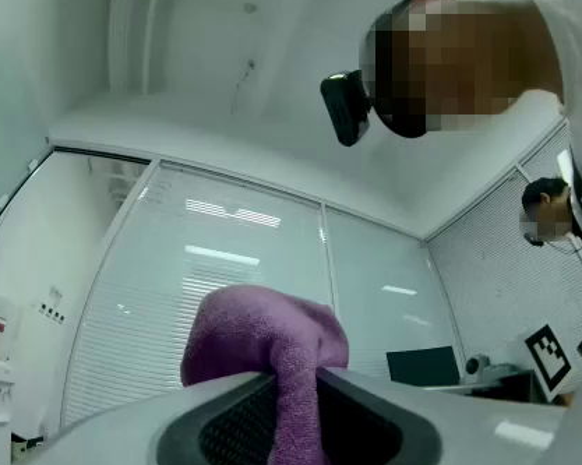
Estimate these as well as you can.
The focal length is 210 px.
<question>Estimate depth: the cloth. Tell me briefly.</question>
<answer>Depth: 10 centimetres.</answer>
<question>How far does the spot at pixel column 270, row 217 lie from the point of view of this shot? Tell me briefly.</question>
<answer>141 centimetres, roughly.</answer>
